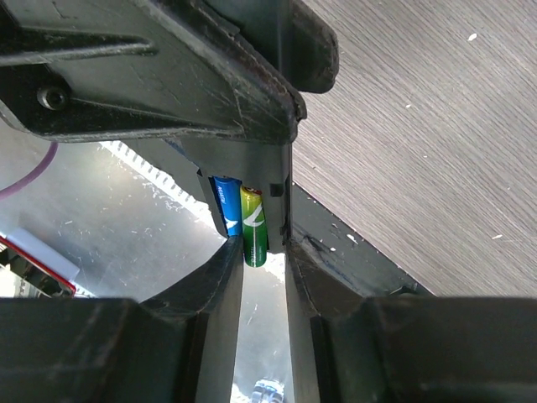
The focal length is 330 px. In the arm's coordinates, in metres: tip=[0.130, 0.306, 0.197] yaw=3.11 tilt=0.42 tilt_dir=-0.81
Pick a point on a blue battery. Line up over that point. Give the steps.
Blue battery: pixel (228, 188)
Spot straight below the gripper: (263, 241)
Gap right in the picture ≈ -0.008 m
Gap up in the picture ≈ 0.035 m
Picture right, in the arm's axes = (cos(yaw), sin(yaw)) = (cos(3.11), sin(3.11)) = (-1.000, 0.032)
Picture up, in the arm's axes = (-sin(yaw), cos(yaw)) = (-0.032, -1.000)
Move = gap right × picture right + gap up × picture up = -0.008 × (-1.000, 0.032) + 0.035 × (-0.032, -1.000) = (0.007, -0.035) m
Goal = tip + move = (0.130, 0.306) + (0.007, -0.035) = (0.137, 0.271) m
Distance to move = √(0.007² + (-0.035)²) = 0.036 m
Already lined up (within 0.02 m)? 0.036 ≥ 0.02, so no
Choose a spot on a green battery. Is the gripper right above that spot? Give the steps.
Green battery: pixel (254, 226)
Spot straight below the gripper: (263, 241)
Gap right in the picture ≈ 0.000 m
Gap up in the picture ≈ 0.017 m
Picture right, in the arm's axes = (cos(yaw), sin(yaw)) = (cos(3.11), sin(3.11)) = (-1.000, 0.032)
Picture up, in the arm's axes = (-sin(yaw), cos(yaw)) = (-0.032, -1.000)
Move = gap right × picture right + gap up × picture up = 0.000 × (-1.000, 0.032) + 0.017 × (-0.032, -1.000) = (-0.001, -0.017) m
Goal = tip + move = (0.130, 0.306) + (-0.001, -0.017) = (0.129, 0.289) m
Distance to move = √((-0.001)² + (-0.017)²) = 0.017 m
Lined up (within 0.02 m)? 0.017 < 0.02, so yes
